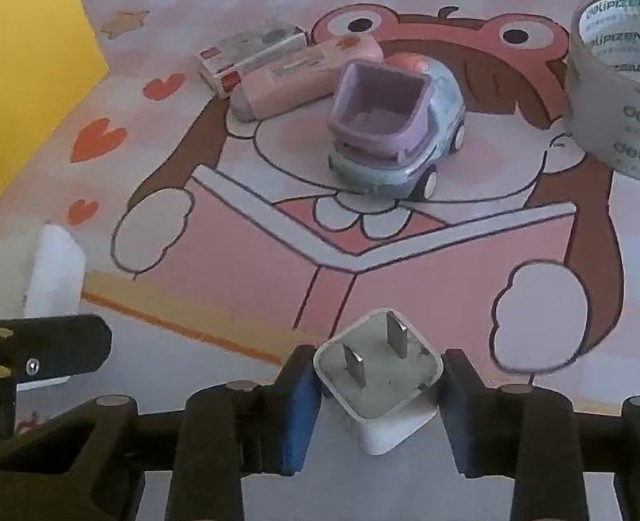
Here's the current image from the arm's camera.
How far from the spot at (629, 40) is the purple toy car located at (392, 131)? Use cm. It may not be in the frame, in which case answer "n/a". It's about 13.4 centimetres.
Point to the small white plug adapter, then give the depth in cm. It may not be in the frame, in which case answer "n/a". (380, 385), 12.9 centimetres
Camera-to-spot at (441, 216) range? Use cm. I'd say 22.1 centimetres.
is there a small red-white box here yes
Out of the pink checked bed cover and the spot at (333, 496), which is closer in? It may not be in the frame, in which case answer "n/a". n/a
the spot at (319, 489) further than 10 centimetres from cam yes
